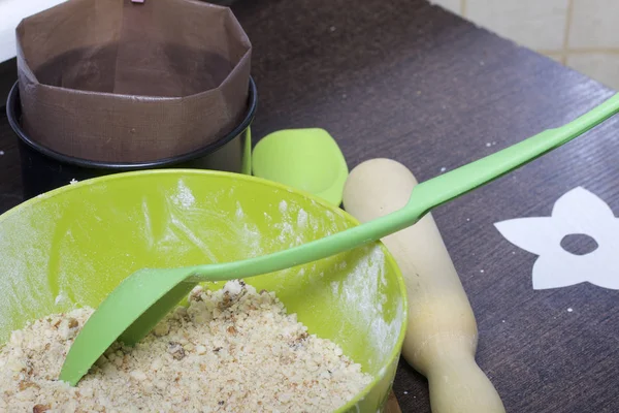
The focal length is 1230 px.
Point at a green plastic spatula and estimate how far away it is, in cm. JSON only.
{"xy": [302, 162], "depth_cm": 83.4}
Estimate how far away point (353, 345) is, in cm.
66.9
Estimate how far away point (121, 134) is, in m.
0.693
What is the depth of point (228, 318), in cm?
68.8
